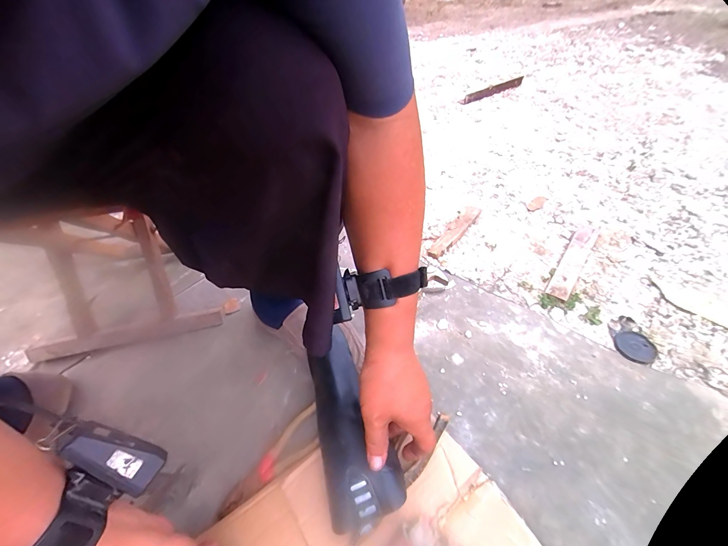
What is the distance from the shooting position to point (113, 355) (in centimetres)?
54.1

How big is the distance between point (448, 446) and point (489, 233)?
0.500 m

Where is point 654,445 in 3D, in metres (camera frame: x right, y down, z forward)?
(0.372, 0.220, 0.401)

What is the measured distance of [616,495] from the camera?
0.373m

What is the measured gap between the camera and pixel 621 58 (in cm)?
159.5

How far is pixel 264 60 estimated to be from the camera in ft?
0.598

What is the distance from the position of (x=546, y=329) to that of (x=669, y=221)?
1.515 feet

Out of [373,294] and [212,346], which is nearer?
[373,294]

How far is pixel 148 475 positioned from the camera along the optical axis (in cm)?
25.7

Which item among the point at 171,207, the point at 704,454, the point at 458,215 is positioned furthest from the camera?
the point at 458,215

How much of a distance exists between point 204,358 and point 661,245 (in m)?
0.939

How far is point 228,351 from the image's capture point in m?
0.562

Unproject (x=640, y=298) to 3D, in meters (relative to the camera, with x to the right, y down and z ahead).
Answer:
(0.506, 0.047, 0.574)

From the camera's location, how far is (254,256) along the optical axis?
0.913 ft

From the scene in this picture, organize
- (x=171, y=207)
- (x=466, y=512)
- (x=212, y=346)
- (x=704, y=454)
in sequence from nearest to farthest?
(x=171, y=207) → (x=466, y=512) → (x=704, y=454) → (x=212, y=346)

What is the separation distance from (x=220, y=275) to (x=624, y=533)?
0.524 m

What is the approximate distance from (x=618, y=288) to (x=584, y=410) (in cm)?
28.6

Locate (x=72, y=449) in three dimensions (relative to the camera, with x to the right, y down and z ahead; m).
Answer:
(-0.219, 0.133, 0.236)

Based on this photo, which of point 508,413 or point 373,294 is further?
point 508,413

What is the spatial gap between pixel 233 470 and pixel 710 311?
80.6 centimetres

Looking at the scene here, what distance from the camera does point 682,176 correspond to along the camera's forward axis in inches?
31.98

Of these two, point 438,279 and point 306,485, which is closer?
point 306,485

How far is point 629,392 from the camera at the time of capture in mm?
452
